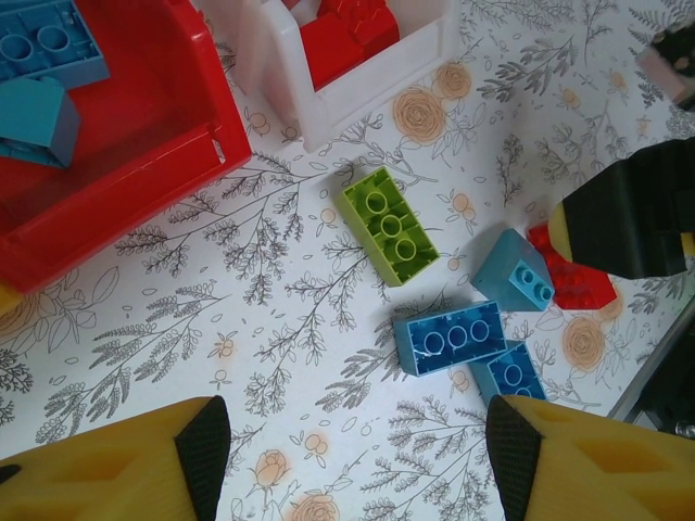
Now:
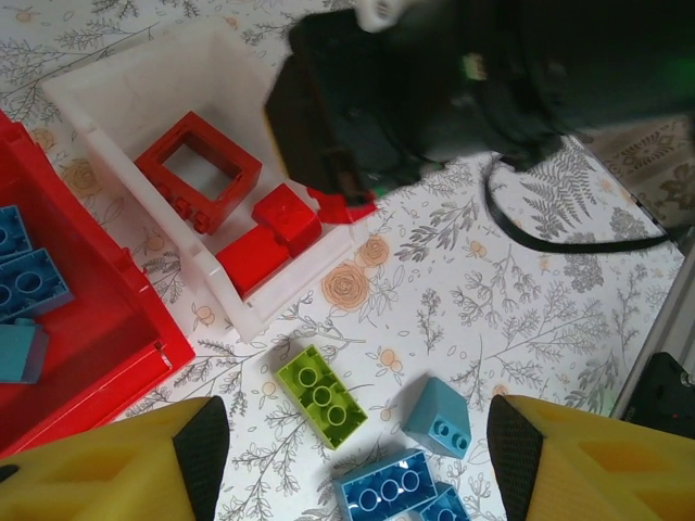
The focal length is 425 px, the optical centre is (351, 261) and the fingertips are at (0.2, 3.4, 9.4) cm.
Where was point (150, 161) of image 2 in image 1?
out of view
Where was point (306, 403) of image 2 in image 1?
[372, 231]
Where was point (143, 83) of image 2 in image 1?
out of view
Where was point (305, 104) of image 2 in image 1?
out of view
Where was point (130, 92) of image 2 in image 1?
out of view
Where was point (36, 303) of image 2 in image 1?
[63, 64]
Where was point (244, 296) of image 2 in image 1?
[315, 86]
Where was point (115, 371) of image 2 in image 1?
[160, 150]
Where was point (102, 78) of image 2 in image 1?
out of view
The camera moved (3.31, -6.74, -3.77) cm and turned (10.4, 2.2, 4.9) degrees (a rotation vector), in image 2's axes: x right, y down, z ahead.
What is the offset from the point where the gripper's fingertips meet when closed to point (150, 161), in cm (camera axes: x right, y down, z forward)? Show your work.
In image 1: out of view, so can't triangulate
Estimated depth: about 28.0 cm
Right of the camera: about -13.4 cm
Down from the camera: about -6.7 cm
From the fingertips = (right, down, depth) - fingertips = (-13.4, -6.7, 28.0) - (0.2, 3.4, 9.4) = (-13.6, -10.1, 18.6) cm
Is that point where the fingertips would close? no
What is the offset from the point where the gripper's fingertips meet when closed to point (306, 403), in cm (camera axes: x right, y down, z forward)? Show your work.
In image 1: (372, 231)
Lens distortion: small
With the camera's turn undone = (372, 231) rotated by (-10.4, -2.2, -4.9) degrees = (356, 307)
Parallax in y = 307 - 403 = -96 px
Pixels from centre = 307 - 261 = 46 px
Depth = (focal length * move down - pixels from centre * move ahead) / parallax = (425 * (-6.74) - 46 * (-3.77)) / (-96) = (-2864.5 - (-173.42)) / (-96) = -2691.08 / (-96) = 28.0 cm
Right of the camera = (x - centre x) * depth / focal length = (306 - 351) * 28.0 / 425 = -3.0 cm
Down from the camera = (y - centre y) * depth / focal length = (403 - 261) * 28.0 / 425 = 9.4 cm
From the fingertips = (right, down, depth) - fingertips = (-3.0, 9.4, 28.0) - (0.2, 3.4, 9.4) = (-3.2, 6.0, 18.6) cm
Is that point where the fingertips would close? no
